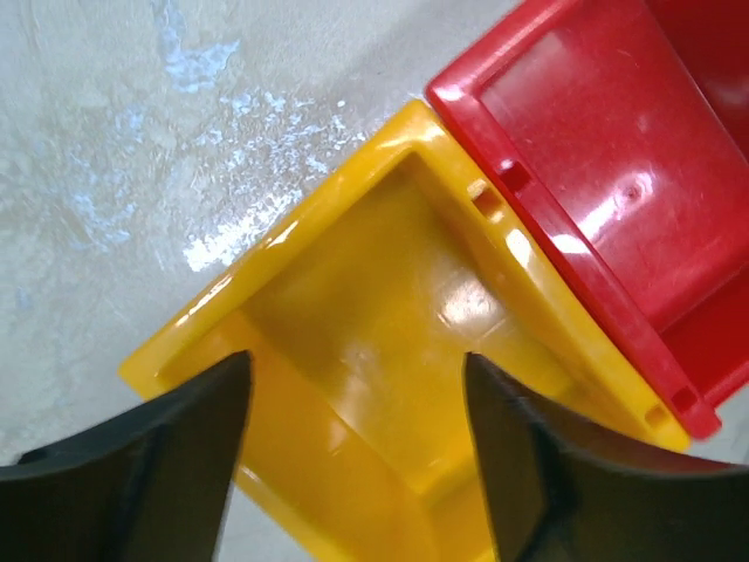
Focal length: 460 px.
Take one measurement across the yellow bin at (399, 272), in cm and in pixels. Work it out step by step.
True size ≈ 11.6 cm
Opposite edges: (277, 520), (553, 269)
Apparent size = √((553 - 277)² + (520 - 269)²) = 373 px
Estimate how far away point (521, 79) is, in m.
0.192
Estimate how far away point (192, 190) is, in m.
0.200
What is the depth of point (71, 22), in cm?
18.5
